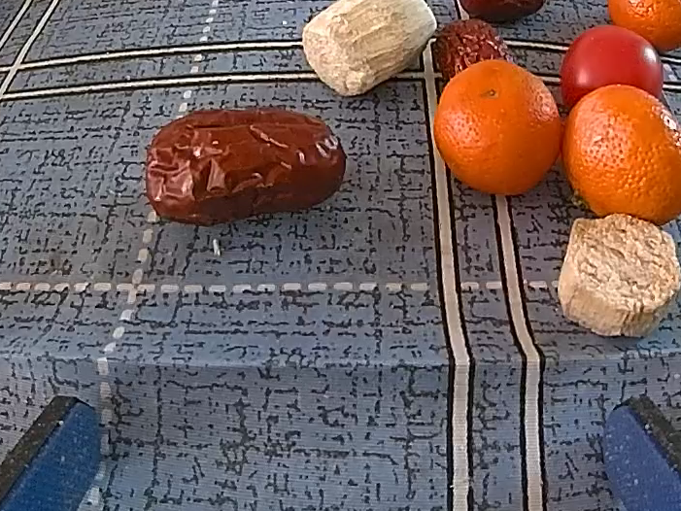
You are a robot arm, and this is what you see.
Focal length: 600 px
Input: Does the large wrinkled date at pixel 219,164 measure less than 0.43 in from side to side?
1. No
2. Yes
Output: 1. No
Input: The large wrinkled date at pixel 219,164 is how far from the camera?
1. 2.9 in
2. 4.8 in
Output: 2. 4.8 in
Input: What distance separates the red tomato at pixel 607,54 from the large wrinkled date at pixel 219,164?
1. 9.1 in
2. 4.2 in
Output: 2. 4.2 in
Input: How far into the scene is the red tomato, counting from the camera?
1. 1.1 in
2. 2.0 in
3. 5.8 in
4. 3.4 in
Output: 3. 5.8 in
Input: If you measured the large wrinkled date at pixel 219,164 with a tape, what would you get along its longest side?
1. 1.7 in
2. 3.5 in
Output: 1. 1.7 in
